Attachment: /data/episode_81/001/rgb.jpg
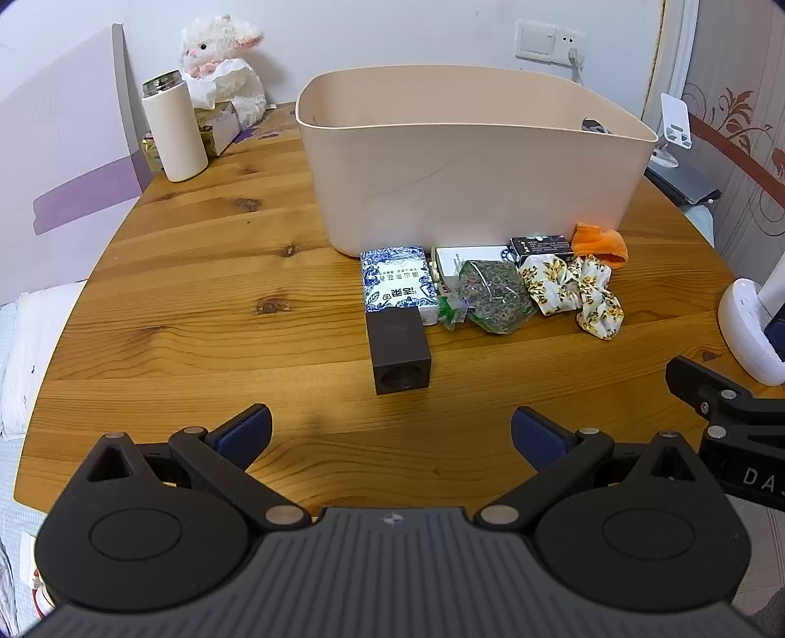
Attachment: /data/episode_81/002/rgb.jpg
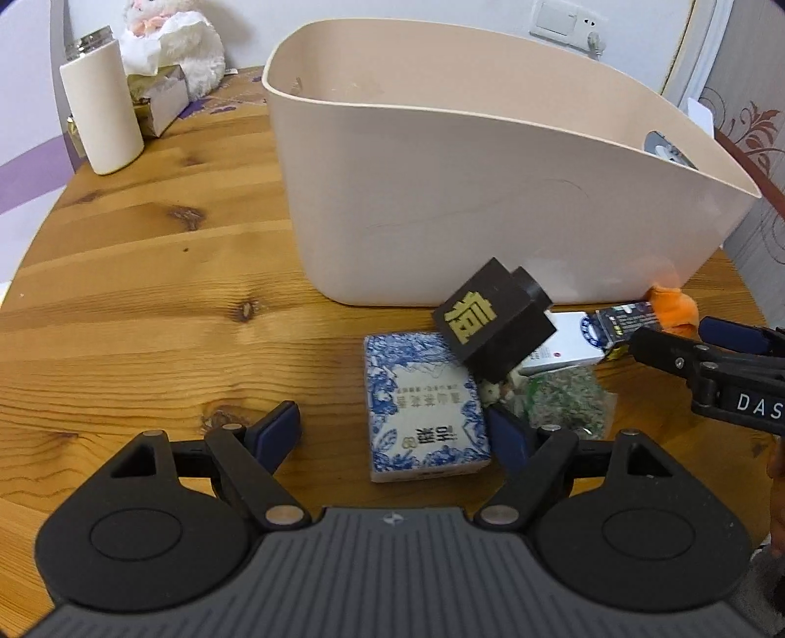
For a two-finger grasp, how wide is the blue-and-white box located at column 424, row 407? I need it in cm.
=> That'd be about 4.7cm.
